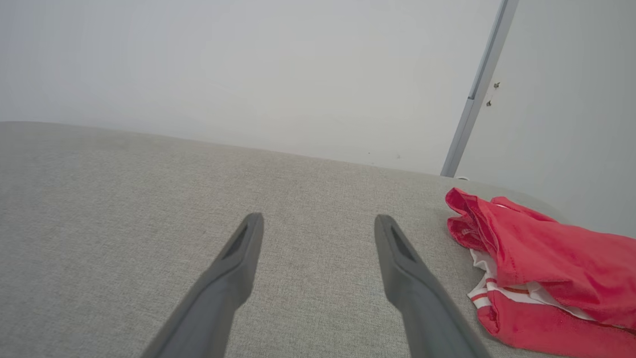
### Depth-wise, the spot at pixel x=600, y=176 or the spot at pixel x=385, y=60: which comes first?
The spot at pixel x=385, y=60.

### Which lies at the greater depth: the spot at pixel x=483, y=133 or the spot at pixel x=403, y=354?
The spot at pixel x=483, y=133.

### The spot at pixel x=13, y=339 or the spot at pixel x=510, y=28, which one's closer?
The spot at pixel x=13, y=339.

